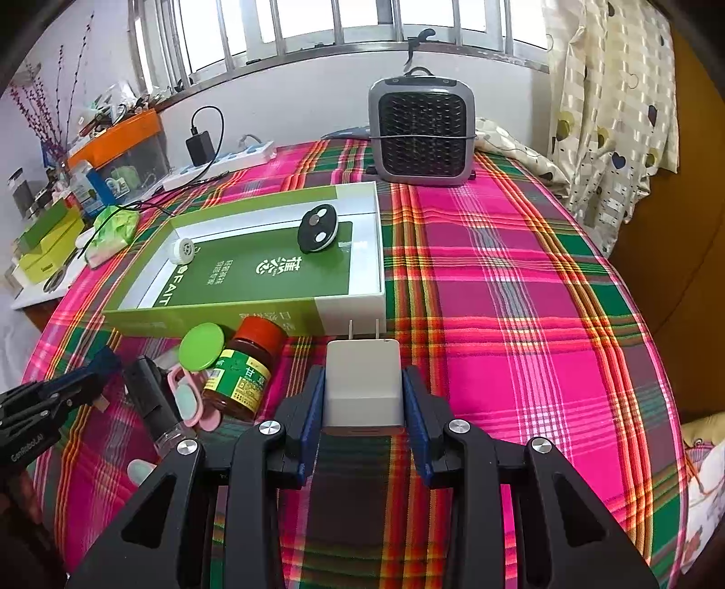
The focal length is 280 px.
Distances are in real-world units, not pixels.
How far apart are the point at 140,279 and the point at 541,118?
88.3 cm

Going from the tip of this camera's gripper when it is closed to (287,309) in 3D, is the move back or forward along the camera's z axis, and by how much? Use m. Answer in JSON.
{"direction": "forward", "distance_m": 0.024}

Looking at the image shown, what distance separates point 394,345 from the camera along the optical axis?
119mm

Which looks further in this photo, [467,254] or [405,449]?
[467,254]

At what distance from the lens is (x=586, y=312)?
0.16 metres

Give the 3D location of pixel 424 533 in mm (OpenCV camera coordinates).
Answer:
(29, 104, 92)

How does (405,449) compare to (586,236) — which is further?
(586,236)

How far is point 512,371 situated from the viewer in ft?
0.47

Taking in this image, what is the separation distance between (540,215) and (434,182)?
0.13m

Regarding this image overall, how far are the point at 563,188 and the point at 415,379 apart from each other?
23.89 inches

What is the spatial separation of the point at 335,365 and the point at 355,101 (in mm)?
650

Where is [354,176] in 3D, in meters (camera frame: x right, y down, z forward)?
(-0.008, -0.161, 0.326)

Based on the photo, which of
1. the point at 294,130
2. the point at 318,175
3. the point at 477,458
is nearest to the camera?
the point at 477,458

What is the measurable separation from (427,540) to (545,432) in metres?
0.08

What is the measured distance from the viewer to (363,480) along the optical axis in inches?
4.48

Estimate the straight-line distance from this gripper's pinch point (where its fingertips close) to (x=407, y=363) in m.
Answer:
0.04

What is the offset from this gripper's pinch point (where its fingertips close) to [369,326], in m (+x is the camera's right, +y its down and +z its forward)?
(0.004, -0.023, 0.036)

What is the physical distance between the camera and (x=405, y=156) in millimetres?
272

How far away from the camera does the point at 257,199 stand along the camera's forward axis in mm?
249

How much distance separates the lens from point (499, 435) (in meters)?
0.12

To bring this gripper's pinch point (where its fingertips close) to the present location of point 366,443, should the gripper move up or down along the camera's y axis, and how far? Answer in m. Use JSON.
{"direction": "down", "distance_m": 0.033}

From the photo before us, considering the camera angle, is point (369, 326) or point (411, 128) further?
point (411, 128)

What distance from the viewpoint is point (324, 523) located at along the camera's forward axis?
0.328 feet

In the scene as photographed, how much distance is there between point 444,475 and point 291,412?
5.3 centimetres

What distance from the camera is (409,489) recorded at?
0.355 ft

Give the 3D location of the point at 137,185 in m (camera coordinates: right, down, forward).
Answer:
(-0.570, -0.302, 0.492)

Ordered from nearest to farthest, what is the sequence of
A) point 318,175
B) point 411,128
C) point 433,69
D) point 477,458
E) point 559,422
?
point 477,458
point 559,422
point 411,128
point 318,175
point 433,69
